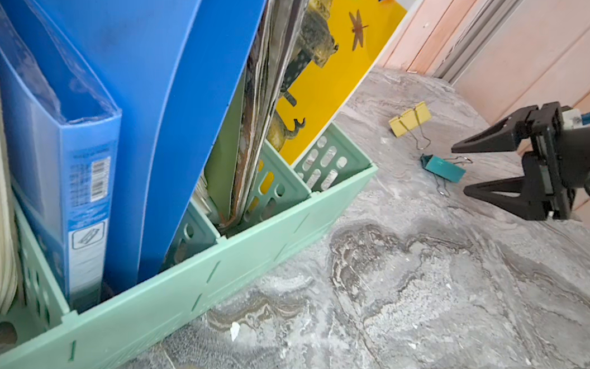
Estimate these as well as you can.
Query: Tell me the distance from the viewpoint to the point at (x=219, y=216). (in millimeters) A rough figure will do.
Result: 300 mm
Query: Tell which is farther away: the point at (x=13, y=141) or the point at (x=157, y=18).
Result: The point at (x=13, y=141)
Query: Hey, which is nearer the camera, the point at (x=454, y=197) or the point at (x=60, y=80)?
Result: The point at (x=60, y=80)
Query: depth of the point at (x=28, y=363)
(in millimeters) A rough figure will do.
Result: 129 mm
